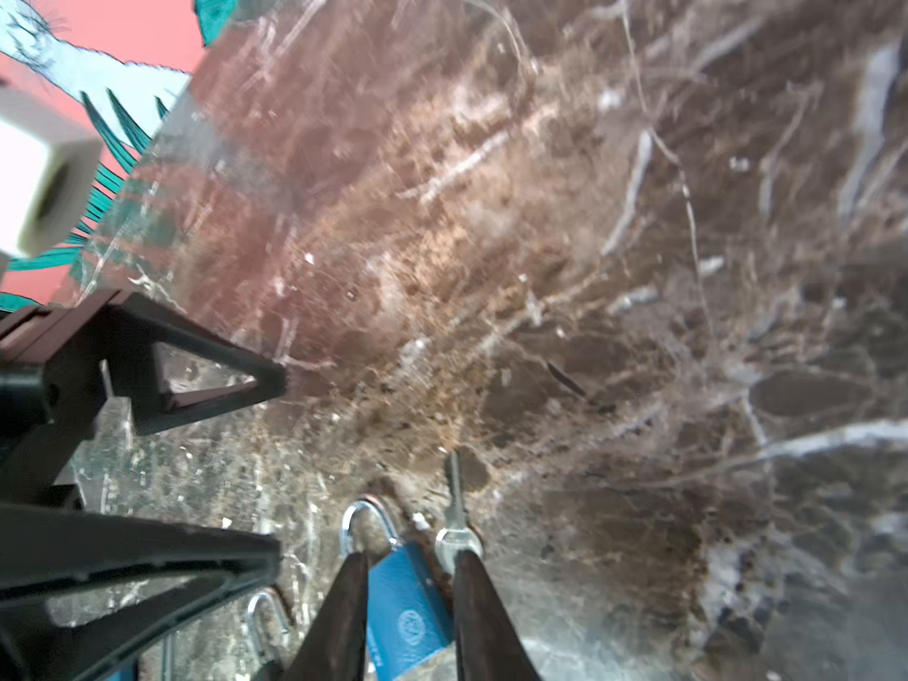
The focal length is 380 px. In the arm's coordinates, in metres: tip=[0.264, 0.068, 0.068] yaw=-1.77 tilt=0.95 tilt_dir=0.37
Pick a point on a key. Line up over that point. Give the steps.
Key: pixel (454, 537)
Going straight down, the gripper lands at: (498, 539)
Error right in the picture: about -0.018 m
Error up in the picture: about -0.001 m
Picture right, in the arm's axes = (cos(yaw), sin(yaw)) = (cos(-1.77), sin(-1.77)) = (-0.198, -0.980)
Picture up, in the arm's axes = (-sin(yaw), cos(yaw)) = (0.980, -0.198)
Move = error right * picture right + error up * picture up = -0.018 * (-0.198, -0.980) + (-0.001) * (0.980, -0.198) = (0.003, 0.018) m
New position = tip + move = (0.264, 0.068) + (0.003, 0.018) = (0.267, 0.086) m
Distance to move = sqrt(0.003^2 + 0.018^2) = 0.018 m
Lined up already (within 0.02 m)? 0.018 < 0.02, so yes
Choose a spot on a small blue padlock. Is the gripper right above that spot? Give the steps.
Small blue padlock: pixel (409, 622)
Going straight down, the gripper lands at: (498, 539)
Error right in the picture: about -0.030 m
Error up in the picture: about -0.027 m
Picture right, in the arm's axes = (cos(yaw), sin(yaw)) = (cos(-1.77), sin(-1.77)) = (-0.198, -0.980)
Picture up, in the arm's axes = (-sin(yaw), cos(yaw)) = (0.980, -0.198)
Move = error right * picture right + error up * picture up = -0.030 * (-0.198, -0.980) + (-0.027) * (0.980, -0.198) = (-0.021, 0.035) m
New position = tip + move = (0.264, 0.068) + (-0.021, 0.035) = (0.243, 0.103) m
Distance to move = sqrt((-0.021)^2 + 0.035^2) = 0.041 m
Lined up (within 0.02 m)? 0.041 >= 0.02, so no
